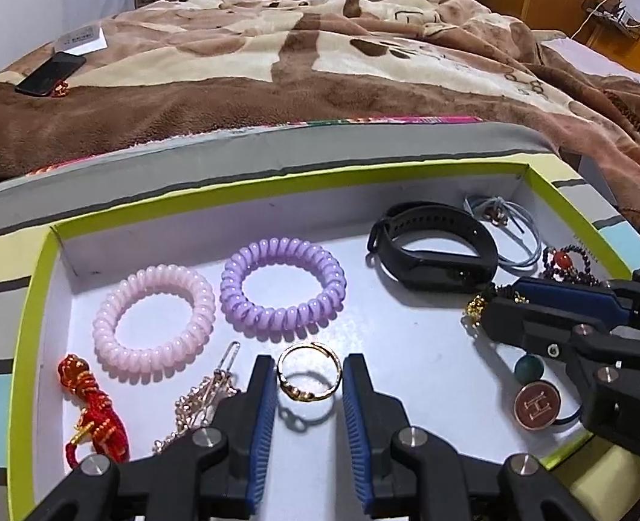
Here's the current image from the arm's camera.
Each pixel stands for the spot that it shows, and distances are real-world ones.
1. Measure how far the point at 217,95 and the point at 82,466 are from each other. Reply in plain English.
I'd say 450 mm.
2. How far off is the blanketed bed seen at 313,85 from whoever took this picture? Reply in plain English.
502 mm.
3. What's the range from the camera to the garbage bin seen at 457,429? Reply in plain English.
I'd need a view that shows the garbage bin, and this one doesn't.
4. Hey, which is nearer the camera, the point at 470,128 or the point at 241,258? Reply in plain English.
The point at 241,258.
